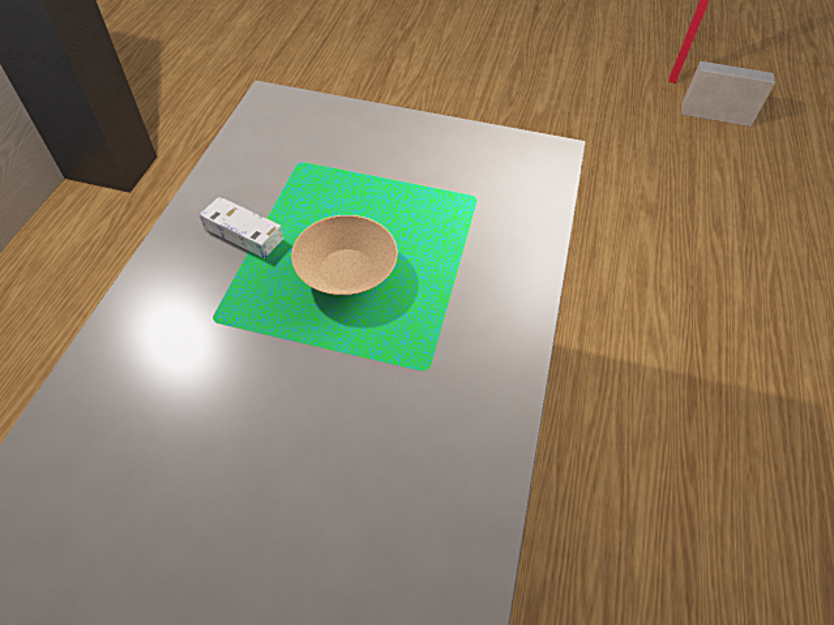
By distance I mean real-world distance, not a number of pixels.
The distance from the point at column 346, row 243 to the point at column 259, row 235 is 6.5 inches.
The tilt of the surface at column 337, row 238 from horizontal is 43 degrees.
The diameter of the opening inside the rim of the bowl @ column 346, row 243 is 7.4 inches.
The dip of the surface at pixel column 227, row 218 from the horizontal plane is 1 degree.
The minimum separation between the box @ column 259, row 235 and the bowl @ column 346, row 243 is 2.3 inches.
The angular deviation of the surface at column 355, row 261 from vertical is 90 degrees.
